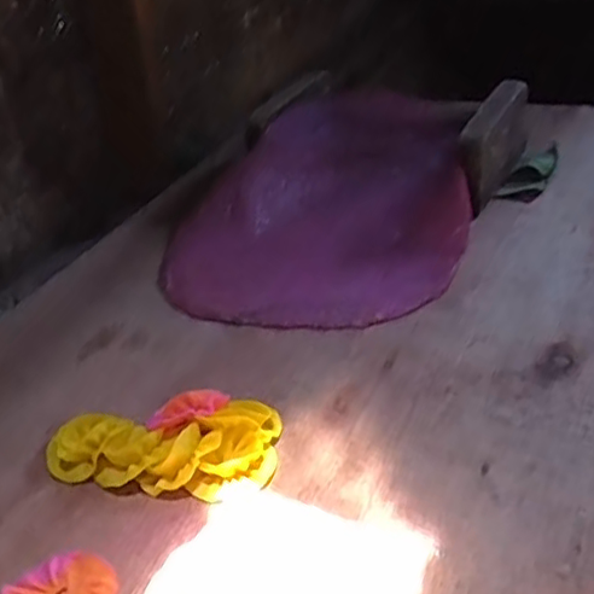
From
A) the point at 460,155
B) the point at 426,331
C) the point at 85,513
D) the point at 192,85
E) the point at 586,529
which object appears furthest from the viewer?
the point at 192,85

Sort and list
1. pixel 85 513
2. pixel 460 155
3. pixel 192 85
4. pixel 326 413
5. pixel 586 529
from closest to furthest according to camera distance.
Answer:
pixel 586 529
pixel 85 513
pixel 326 413
pixel 460 155
pixel 192 85

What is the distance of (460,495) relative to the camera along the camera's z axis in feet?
1.729

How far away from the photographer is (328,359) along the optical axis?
0.671 meters

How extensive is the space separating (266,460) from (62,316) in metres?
0.329

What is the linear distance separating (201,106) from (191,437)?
1.107 meters

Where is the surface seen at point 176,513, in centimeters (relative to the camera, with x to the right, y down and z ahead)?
(-8.7, 15.7, 53.6)

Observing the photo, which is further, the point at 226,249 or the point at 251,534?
the point at 226,249

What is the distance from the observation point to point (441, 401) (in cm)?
60.7

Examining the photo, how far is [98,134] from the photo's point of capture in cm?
110.3

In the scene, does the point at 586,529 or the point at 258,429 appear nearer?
the point at 586,529

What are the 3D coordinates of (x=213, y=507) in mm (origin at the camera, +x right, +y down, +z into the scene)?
(-61, 153, 537)

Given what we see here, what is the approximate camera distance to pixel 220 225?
910 mm

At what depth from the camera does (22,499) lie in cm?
57.1

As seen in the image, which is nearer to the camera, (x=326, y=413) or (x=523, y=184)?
(x=326, y=413)

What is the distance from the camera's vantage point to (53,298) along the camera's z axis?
80.6 cm

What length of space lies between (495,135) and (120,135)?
581 millimetres

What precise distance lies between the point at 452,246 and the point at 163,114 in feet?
1.944

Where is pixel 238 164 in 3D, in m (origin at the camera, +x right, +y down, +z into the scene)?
(-0.074, -0.167, 0.947)

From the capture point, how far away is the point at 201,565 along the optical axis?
50.1 cm

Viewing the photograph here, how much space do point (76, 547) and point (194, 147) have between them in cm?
84.7

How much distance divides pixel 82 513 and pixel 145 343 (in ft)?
0.772

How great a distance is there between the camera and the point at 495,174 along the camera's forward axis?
2.820 ft
